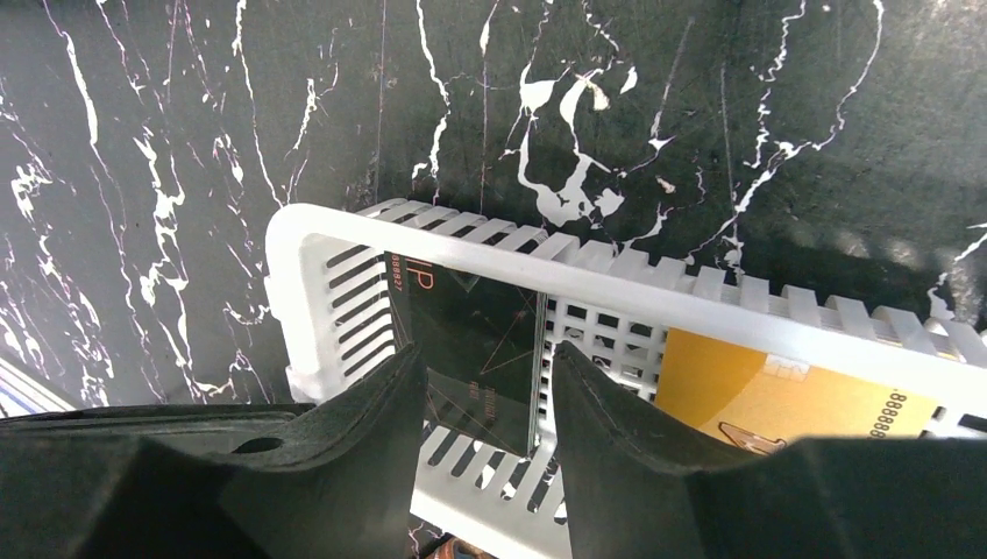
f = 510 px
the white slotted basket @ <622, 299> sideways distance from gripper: right 1.0 in
